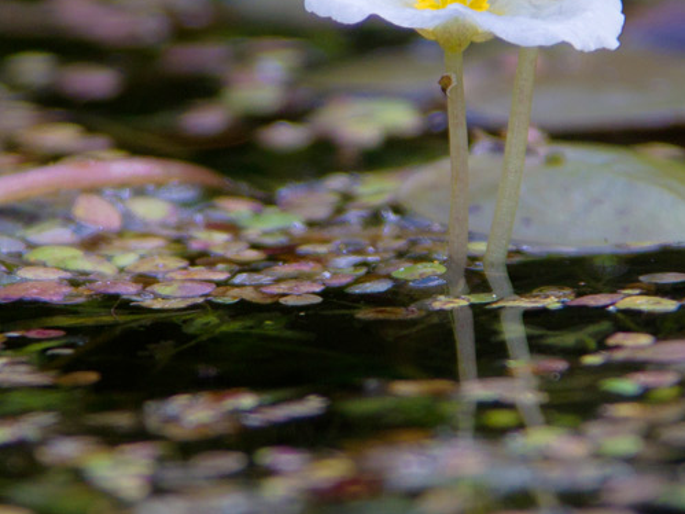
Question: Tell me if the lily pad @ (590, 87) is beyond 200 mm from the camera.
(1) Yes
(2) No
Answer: 1

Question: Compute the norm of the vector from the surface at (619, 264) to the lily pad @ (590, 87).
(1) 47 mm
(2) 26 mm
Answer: 1

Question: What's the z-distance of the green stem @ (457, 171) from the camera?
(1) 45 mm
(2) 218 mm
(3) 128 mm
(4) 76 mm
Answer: 2

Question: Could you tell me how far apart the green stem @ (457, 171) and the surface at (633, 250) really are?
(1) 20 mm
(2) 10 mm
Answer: 1

